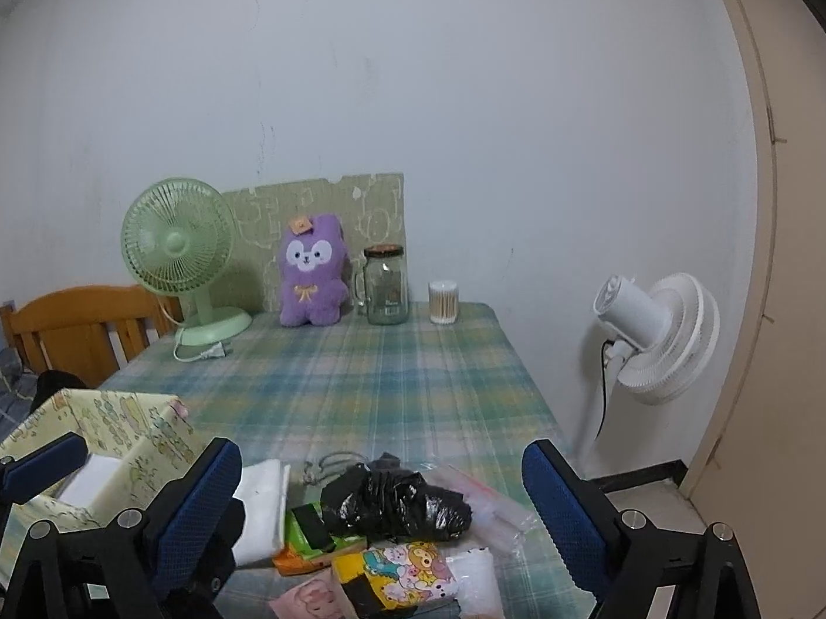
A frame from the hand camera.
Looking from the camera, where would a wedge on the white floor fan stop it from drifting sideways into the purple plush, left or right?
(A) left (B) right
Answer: A
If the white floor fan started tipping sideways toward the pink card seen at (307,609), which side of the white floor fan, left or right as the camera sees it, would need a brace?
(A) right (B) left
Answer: B
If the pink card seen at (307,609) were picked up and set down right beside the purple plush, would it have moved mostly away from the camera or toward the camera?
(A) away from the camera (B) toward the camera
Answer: A
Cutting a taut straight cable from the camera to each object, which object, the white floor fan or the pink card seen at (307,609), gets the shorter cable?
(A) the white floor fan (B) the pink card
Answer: B
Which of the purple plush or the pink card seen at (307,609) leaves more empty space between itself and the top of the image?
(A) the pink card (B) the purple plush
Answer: A
